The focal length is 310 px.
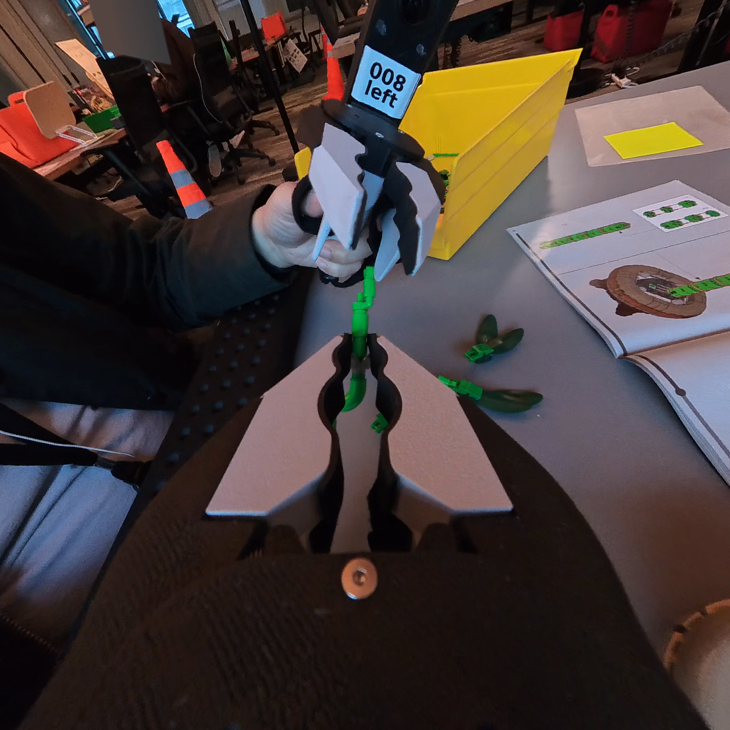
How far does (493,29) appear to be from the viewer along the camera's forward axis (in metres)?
1.26

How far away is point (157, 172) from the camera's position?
1.99 m

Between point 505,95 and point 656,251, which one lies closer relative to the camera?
point 656,251

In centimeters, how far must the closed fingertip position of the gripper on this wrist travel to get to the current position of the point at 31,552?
30.8

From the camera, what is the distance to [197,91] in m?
2.46

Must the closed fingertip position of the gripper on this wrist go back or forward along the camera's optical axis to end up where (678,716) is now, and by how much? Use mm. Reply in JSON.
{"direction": "back", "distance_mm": 113}

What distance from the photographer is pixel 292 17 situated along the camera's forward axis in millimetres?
4971

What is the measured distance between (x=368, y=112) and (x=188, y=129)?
3.30 meters

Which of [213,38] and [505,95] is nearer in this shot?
[505,95]

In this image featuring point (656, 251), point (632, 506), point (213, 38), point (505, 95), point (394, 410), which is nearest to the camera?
point (394, 410)

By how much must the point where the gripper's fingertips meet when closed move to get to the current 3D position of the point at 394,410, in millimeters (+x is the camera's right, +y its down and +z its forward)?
(11, 28, -57)

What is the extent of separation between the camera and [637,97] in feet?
1.55

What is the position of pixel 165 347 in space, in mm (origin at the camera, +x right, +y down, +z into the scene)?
(-234, -20, 360)

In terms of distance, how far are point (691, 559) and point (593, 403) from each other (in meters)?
0.09

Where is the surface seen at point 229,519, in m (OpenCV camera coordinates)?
(-0.028, 0.032, 0.063)

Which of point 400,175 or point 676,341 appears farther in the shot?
point 676,341

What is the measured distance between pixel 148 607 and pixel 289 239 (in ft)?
0.84

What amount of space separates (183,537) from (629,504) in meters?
0.21

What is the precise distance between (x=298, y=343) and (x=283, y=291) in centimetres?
6.6

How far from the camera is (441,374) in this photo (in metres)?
0.25

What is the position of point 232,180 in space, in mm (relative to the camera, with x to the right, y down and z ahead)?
(-1346, -1877, 3121)

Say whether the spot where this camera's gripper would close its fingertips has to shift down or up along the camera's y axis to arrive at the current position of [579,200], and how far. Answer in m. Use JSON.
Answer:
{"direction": "up", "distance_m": 0.172}

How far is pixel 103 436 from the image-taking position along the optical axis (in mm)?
287

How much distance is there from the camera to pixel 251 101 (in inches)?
137.59

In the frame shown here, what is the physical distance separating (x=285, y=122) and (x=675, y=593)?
2.94 m

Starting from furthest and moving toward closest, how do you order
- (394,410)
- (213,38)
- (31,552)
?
1. (213,38)
2. (31,552)
3. (394,410)

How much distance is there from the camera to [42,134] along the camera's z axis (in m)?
1.91
